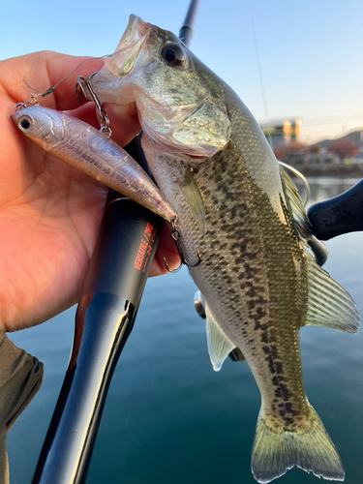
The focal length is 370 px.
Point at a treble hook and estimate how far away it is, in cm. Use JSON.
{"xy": [96, 101], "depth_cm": 16.6}
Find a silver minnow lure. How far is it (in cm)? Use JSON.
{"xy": [91, 156], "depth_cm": 15.6}
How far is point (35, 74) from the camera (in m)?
0.189
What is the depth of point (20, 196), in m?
0.195
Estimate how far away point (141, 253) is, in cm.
16.4
